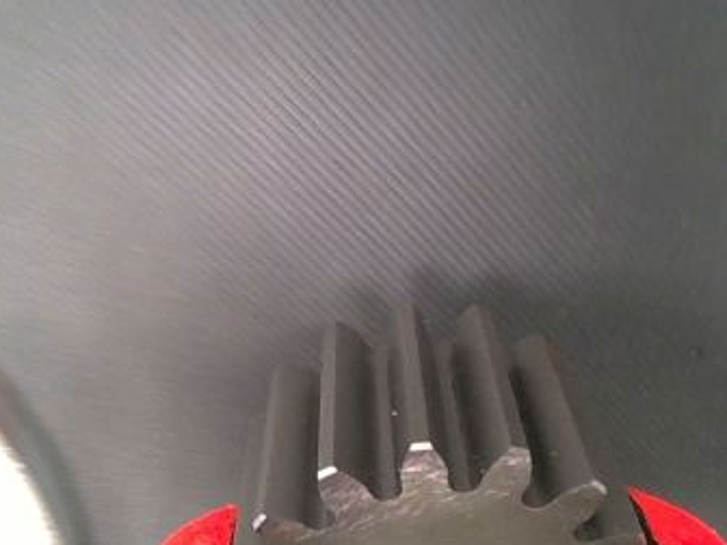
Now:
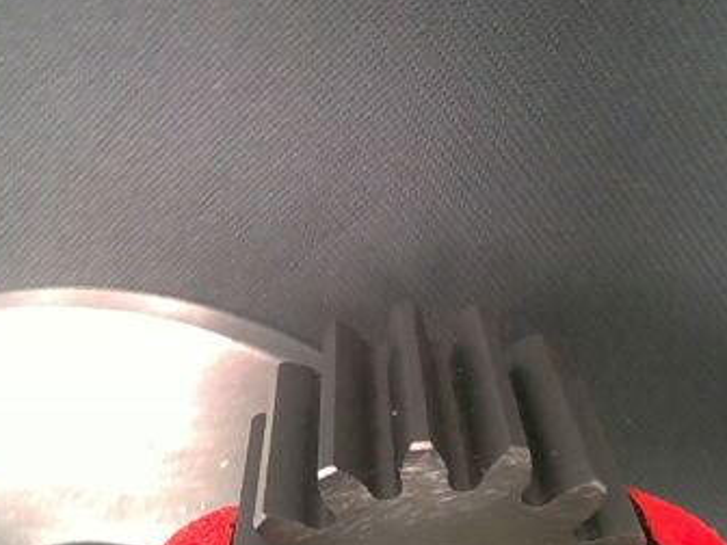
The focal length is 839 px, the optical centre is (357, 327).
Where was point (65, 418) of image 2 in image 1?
out of view
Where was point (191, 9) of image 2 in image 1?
out of view
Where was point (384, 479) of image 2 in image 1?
on the gripper
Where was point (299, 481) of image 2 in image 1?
on the gripper
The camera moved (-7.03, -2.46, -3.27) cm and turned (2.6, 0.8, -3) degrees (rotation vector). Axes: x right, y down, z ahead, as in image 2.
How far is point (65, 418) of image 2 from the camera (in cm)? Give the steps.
In image 1: out of view, so can't triangulate
Estimated depth ≈ 12.8 cm
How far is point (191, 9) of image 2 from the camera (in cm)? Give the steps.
In image 1: out of view, so can't triangulate
Estimated depth ≈ 10.8 cm
